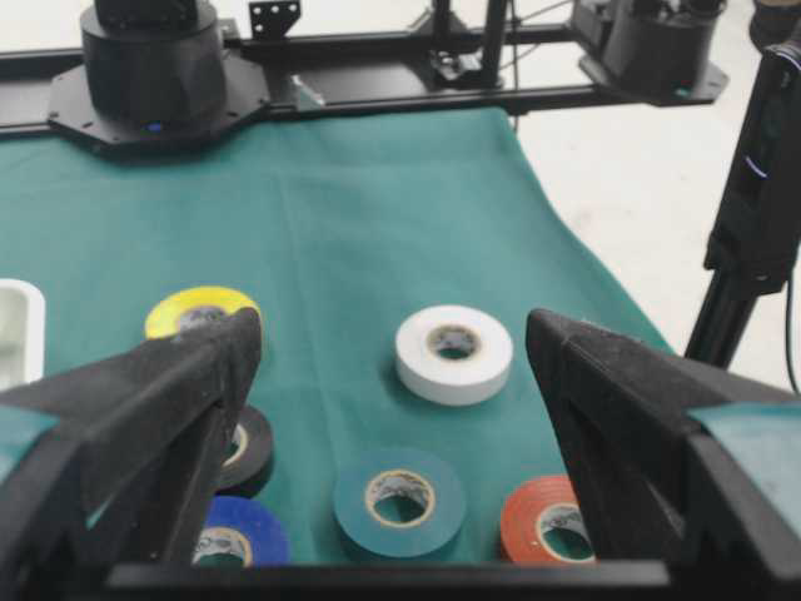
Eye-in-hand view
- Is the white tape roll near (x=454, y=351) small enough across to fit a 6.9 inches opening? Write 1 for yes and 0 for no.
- 1
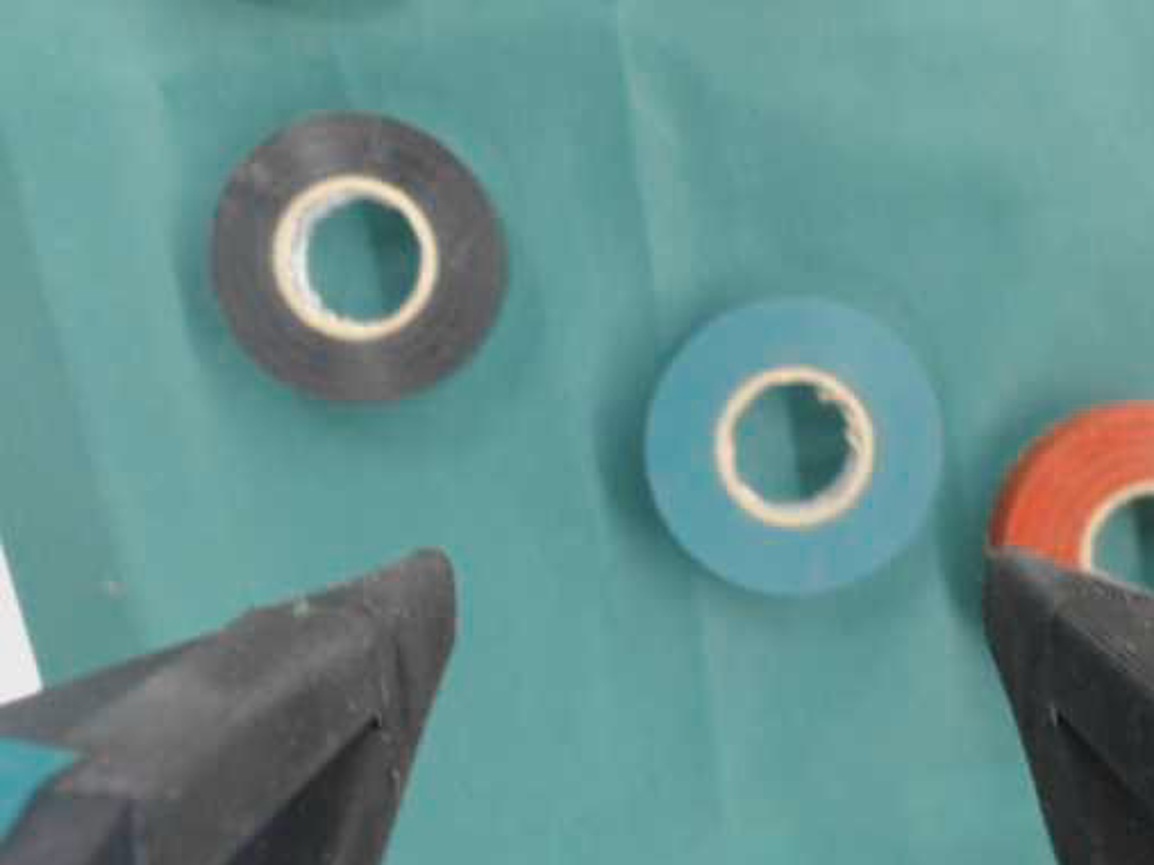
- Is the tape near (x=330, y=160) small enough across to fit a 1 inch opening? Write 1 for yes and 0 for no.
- 0
